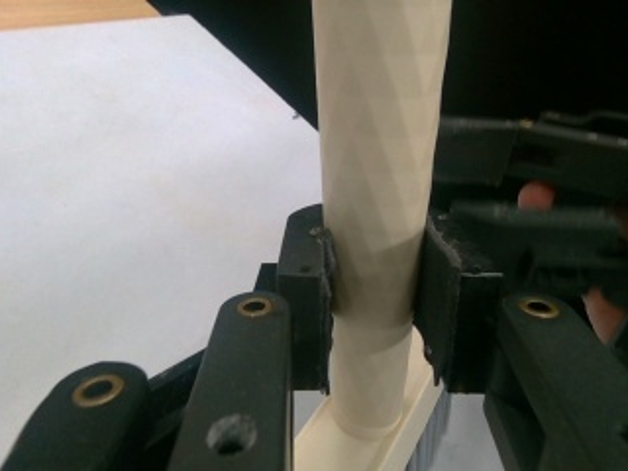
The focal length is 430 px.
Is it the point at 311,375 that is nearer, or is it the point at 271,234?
the point at 311,375

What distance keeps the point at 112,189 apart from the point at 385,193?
185 millimetres

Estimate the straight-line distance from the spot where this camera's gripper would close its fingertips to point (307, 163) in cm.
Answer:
20.9

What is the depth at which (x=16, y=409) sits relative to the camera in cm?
14.9

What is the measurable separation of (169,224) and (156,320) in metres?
0.056

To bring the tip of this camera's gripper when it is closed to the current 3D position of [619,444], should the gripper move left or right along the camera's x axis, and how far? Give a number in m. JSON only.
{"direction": "right", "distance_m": 0.019}

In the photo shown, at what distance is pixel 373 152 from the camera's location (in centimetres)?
7.3

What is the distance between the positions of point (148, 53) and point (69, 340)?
0.707 feet

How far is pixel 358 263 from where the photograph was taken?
0.089 meters

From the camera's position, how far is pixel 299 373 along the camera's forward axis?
0.261ft

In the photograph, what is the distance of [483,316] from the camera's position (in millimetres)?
75

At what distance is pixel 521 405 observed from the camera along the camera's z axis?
0.221 ft

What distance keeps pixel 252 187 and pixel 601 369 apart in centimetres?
23.4

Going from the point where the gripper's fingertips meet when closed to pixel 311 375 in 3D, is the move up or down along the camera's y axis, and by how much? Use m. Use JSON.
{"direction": "down", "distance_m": 0.019}

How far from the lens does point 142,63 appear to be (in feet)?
0.960

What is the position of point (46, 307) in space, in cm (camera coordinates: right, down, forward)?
(-10.7, 2.9, 17.3)

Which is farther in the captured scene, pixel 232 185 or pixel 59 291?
pixel 232 185

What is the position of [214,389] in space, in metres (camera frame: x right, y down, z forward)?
(-0.013, 0.020, 0.055)

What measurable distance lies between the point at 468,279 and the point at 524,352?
16mm

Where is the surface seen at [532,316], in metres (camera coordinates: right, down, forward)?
(0.035, 0.013, 0.067)

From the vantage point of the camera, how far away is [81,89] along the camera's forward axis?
25.2 cm

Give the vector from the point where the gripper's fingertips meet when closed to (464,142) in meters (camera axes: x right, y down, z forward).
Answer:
(0.044, -0.043, 0.045)

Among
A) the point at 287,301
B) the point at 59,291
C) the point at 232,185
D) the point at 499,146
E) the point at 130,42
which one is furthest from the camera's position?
the point at 130,42

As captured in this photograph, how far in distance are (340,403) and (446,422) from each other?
13.4 cm

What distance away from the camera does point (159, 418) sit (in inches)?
2.48

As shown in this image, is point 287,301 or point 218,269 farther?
point 218,269

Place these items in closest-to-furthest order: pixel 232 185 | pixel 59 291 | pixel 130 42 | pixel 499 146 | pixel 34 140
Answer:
pixel 499 146, pixel 59 291, pixel 34 140, pixel 232 185, pixel 130 42
